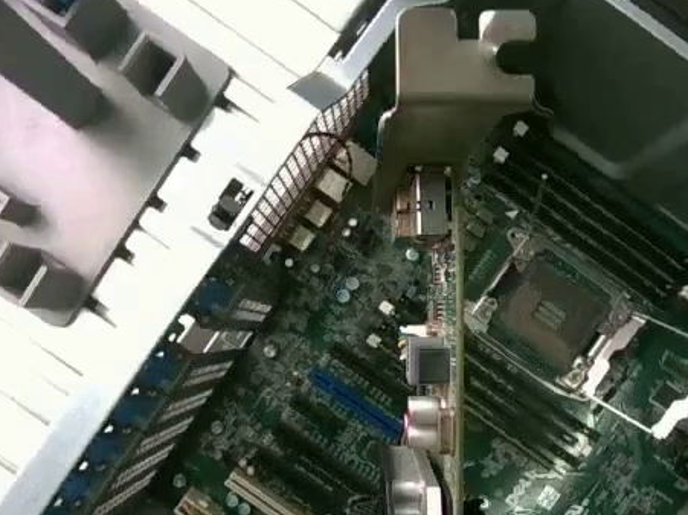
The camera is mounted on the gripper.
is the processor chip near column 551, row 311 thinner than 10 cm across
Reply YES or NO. YES
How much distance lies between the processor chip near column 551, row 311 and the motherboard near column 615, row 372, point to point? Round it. 6 cm
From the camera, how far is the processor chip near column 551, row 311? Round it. 38 cm
